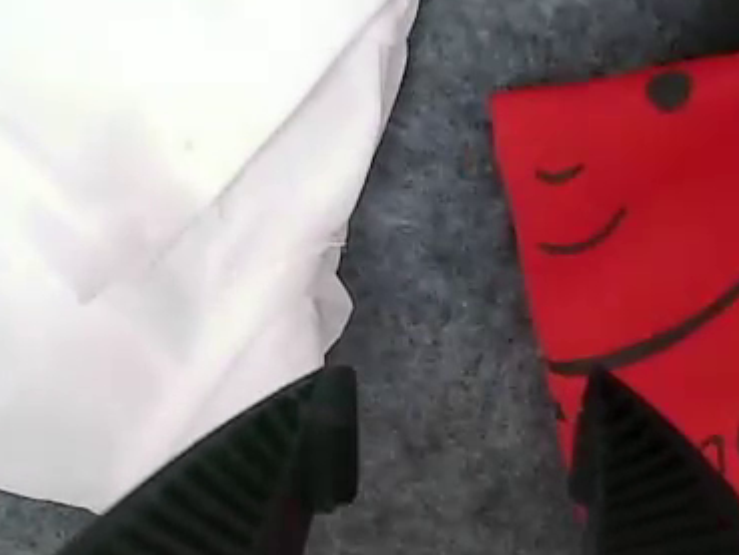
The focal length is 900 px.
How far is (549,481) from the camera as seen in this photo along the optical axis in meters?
0.212

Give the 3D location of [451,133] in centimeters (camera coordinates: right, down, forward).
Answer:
(1.7, -3.0, 18.5)

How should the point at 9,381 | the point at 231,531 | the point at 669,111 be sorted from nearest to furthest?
the point at 231,531 → the point at 669,111 → the point at 9,381

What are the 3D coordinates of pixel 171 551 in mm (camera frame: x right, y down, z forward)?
(-20, 28, 95)

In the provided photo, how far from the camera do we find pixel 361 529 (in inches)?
8.44

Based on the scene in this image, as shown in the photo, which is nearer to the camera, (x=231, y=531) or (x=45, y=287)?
(x=231, y=531)

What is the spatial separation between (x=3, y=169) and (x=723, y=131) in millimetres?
137

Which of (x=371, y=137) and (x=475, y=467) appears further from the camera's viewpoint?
(x=475, y=467)

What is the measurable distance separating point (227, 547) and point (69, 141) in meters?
0.108

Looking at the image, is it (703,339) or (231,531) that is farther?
(703,339)

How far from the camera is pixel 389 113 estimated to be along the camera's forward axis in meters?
0.172

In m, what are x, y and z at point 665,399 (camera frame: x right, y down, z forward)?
(0.058, 0.024, 0.174)

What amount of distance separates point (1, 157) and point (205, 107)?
4.2 centimetres

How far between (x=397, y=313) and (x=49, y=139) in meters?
0.079

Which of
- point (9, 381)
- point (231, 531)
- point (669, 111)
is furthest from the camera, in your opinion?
point (9, 381)

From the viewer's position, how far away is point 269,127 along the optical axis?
170 mm

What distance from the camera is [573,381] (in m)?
0.176

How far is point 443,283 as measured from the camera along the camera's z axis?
0.196 metres

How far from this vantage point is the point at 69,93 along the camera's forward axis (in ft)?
0.577

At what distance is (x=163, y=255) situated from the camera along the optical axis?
7.10 inches

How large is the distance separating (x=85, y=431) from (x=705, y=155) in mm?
134

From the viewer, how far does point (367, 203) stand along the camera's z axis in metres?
0.190

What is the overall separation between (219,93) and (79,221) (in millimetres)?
39
